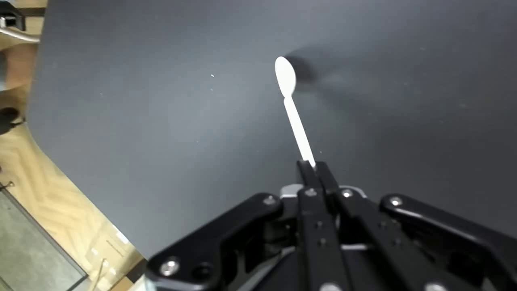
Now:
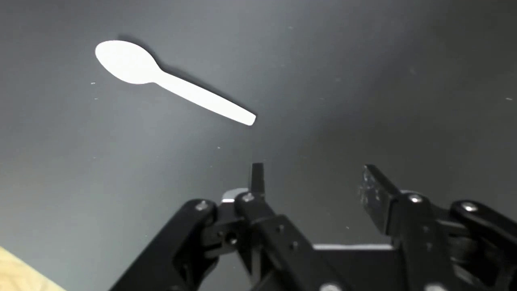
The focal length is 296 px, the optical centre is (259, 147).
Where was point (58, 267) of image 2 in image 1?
[139, 232]
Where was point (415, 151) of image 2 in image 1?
out of view
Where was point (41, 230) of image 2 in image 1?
[133, 197]
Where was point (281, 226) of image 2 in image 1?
on the gripper
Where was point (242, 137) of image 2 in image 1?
[348, 147]
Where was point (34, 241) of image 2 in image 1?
[124, 205]
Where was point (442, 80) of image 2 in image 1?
out of view
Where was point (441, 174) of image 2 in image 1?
out of view
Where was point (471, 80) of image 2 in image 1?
out of view
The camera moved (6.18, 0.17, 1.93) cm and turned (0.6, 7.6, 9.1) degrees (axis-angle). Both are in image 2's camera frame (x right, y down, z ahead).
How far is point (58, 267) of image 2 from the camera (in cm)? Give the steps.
In image 1: (139, 232)
Lens distortion: small
Without the rotation = (139, 232) rotated by (-0.6, -7.6, -9.1) degrees = (107, 263)
Disparity in x = 107 − 58 = 49 px
Pixels from centre = 107 − 259 = -152 px
Depth = (focal length × move right − pixels from centre × move ahead) ÷ disparity = (296 × 6.18 − (-152) × 1.93) ÷ 49 = (1829.28 − (-293.36)) ÷ 49 = 2122.64 ÷ 49 = 43.3 cm
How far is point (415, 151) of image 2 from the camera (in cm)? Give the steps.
In image 1: out of view, so can't triangulate
Estimated depth ≈ 24.2 cm
